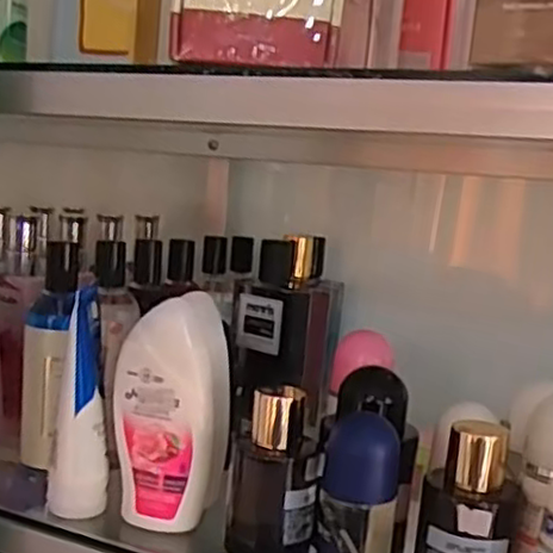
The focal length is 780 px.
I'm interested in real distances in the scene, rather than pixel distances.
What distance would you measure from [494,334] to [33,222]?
0.456 m

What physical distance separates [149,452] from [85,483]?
45 mm

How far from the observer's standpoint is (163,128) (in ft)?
2.202

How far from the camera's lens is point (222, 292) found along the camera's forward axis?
630 mm

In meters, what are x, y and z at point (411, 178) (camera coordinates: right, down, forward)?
(0.129, -0.093, 0.761)

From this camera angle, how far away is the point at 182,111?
657mm

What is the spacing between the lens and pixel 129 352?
423 millimetres

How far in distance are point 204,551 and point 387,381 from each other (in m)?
0.143

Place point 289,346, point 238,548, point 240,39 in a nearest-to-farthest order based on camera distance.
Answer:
1. point 240,39
2. point 238,548
3. point 289,346

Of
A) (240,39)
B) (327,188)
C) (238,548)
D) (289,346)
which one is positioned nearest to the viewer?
(240,39)

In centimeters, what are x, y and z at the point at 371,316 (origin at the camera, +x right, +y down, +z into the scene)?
(9.1, 3.9, 75.7)

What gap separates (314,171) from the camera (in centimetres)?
73.4

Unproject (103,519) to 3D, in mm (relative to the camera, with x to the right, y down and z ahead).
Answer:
(-100, 140, 442)

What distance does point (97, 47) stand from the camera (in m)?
0.436

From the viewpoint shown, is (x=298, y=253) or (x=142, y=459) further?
(x=298, y=253)

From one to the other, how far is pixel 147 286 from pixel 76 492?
167 millimetres

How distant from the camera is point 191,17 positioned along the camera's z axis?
1.202ft

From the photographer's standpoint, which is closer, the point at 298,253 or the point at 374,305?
the point at 298,253

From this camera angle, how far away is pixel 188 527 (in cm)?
42.2

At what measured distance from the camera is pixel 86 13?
1.437 feet

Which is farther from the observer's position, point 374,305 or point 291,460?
point 374,305

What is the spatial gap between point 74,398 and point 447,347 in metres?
0.440

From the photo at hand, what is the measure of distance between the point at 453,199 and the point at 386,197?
0.065 metres
